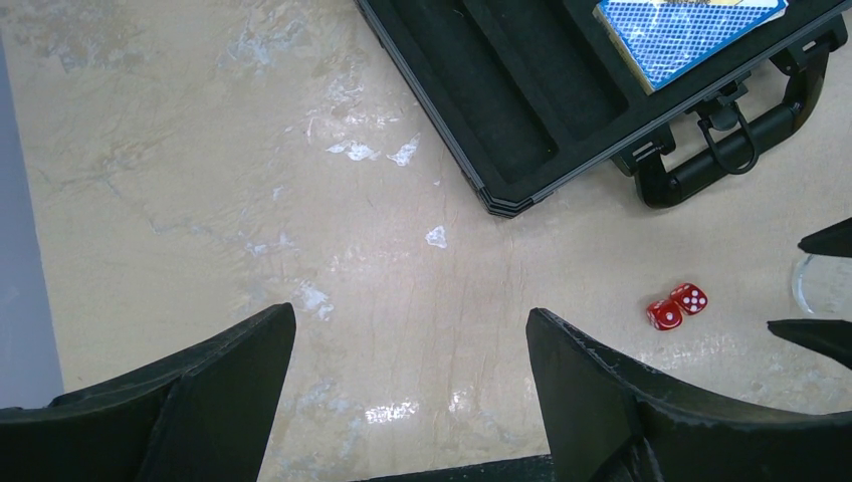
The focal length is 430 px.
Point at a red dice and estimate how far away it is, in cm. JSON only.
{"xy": [690, 298], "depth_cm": 30.6}
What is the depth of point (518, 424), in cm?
33.4
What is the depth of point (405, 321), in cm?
34.1
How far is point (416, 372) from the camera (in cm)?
34.1
